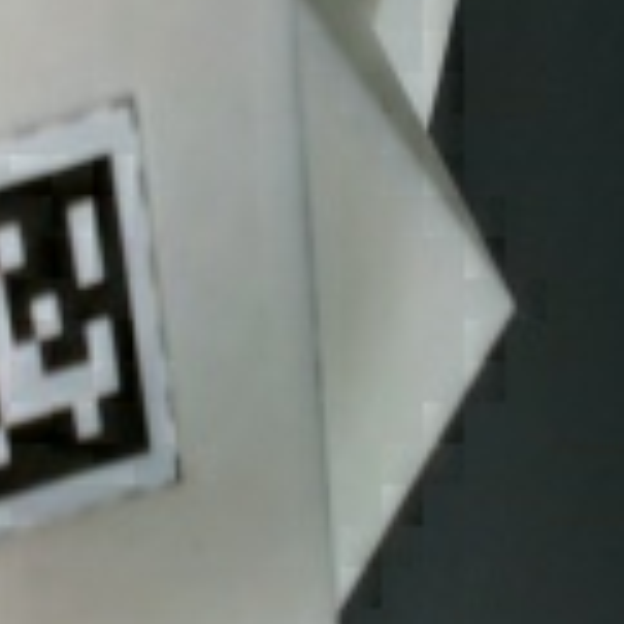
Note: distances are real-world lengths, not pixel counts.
The distance separating point 430,95 and point 451,250 is roughly 11 centimetres.
From the lens, point 533,564 is about 32 centimetres away.
How much farther point 430,95 is than point 229,590 from the camera: 14 centimetres.
Seen from the camera, point 595,559 lies further off than point 384,239 by about 20 centimetres.
The depth of point 451,250 is 12 centimetres.
The distance from point 203,379 to point 595,559 is 27 centimetres.
The real-world distance between point 533,564 and point 229,590 is approximately 24 centimetres.
